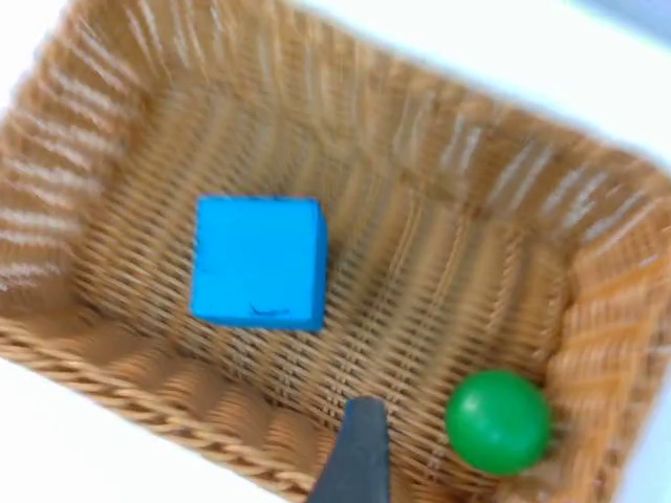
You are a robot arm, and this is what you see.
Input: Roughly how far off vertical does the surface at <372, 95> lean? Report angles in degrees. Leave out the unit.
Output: 21
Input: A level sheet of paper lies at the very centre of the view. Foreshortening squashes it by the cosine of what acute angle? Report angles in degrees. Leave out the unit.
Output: 9
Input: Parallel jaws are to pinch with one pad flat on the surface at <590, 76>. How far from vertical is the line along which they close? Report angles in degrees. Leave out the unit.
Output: 0
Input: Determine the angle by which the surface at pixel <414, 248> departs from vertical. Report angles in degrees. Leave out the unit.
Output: 88
